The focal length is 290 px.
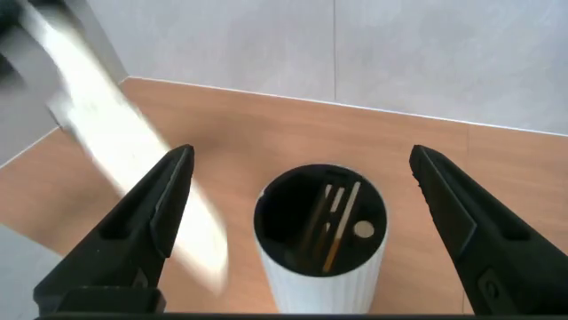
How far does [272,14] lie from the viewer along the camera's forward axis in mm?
681

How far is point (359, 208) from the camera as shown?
312 millimetres

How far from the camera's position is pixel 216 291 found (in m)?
0.482

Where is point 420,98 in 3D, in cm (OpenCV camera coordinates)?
(31.7, -13.9, 65.2)

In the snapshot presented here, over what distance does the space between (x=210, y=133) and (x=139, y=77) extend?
1.471ft

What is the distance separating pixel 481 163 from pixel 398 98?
223 millimetres

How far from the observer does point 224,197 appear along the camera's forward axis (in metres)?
0.639

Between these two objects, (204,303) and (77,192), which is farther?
(77,192)

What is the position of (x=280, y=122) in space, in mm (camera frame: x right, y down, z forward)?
(-3, -103, 798)

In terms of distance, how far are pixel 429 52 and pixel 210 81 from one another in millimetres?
638

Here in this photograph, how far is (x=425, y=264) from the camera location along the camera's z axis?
46.1 cm

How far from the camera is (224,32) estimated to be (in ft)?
2.541

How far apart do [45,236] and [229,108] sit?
1.799 feet

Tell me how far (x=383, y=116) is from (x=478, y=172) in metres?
0.244

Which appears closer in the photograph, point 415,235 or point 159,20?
point 415,235

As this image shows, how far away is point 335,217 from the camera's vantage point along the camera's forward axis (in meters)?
0.314

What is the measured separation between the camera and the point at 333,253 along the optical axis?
0.291m

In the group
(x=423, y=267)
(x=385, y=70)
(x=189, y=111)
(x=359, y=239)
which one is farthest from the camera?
(x=189, y=111)

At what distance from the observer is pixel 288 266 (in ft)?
0.948

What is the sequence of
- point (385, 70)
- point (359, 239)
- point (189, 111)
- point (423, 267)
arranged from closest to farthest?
point (359, 239) → point (423, 267) → point (385, 70) → point (189, 111)

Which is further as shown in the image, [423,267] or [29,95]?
[29,95]

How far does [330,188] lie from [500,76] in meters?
0.464

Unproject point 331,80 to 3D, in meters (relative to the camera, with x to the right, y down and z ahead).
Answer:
(0.127, -0.200, 0.730)
